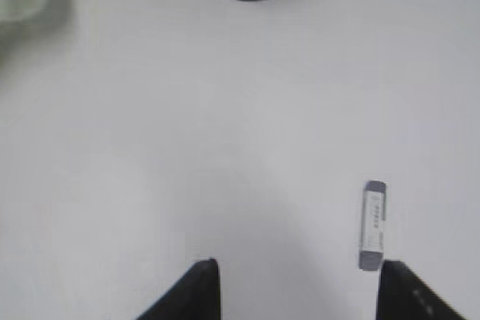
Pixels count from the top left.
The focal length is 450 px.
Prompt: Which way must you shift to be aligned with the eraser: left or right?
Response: Right.

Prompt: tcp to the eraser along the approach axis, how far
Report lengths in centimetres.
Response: 18.1 cm.

